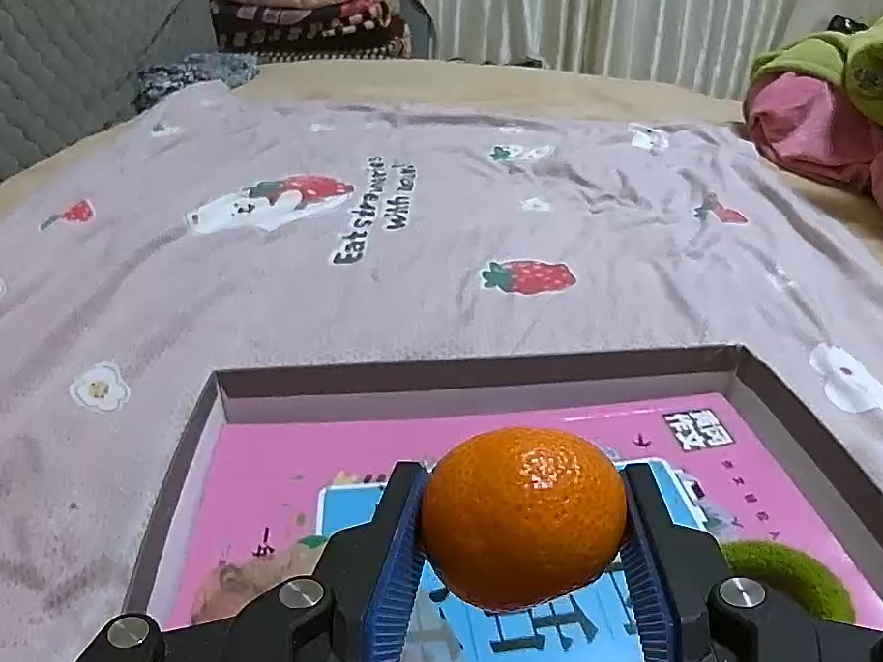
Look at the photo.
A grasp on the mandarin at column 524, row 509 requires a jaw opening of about 3.7cm.
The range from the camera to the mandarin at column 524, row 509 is 9.4cm.
